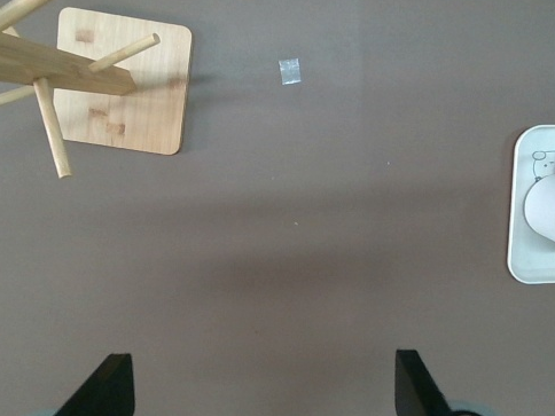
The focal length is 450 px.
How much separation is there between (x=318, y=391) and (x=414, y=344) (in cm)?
15.5

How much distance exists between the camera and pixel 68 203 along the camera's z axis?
0.59 metres

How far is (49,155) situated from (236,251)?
0.27m

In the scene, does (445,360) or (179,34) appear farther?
(445,360)

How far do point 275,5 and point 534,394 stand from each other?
66.5 centimetres

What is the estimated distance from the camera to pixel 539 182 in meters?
0.58

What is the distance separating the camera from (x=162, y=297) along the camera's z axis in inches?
24.36

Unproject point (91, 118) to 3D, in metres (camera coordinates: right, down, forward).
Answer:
(-0.236, -0.114, 0.567)

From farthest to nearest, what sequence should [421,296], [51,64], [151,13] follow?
[421,296]
[151,13]
[51,64]

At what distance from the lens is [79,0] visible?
54.1cm

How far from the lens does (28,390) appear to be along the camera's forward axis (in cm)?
64.7

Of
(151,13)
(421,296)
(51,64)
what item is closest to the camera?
(51,64)

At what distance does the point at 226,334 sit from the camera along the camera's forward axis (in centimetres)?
63.0

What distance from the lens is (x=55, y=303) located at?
0.62 meters

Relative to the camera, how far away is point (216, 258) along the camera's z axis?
1.994 ft

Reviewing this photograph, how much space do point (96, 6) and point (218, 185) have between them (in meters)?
0.27

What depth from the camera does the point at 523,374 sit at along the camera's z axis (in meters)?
0.64

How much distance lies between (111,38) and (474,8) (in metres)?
0.45

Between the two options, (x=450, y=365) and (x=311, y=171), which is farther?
(x=450, y=365)

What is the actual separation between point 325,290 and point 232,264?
0.436 ft

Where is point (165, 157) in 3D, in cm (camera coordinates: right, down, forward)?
(-14.5, -6.6, 58.0)

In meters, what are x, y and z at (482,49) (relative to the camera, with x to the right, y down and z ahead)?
(0.263, -0.203, 0.552)
